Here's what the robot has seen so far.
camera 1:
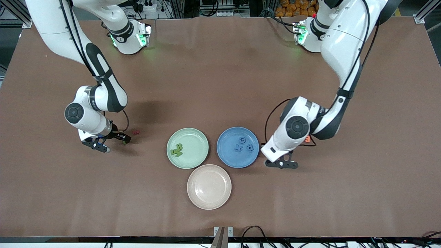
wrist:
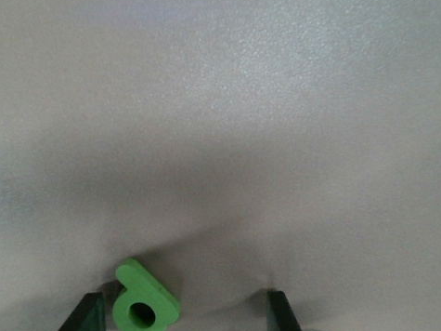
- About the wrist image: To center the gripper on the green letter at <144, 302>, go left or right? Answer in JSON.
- {"value": "left"}
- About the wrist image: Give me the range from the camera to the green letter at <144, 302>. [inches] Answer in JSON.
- {"value_in": 5.7}
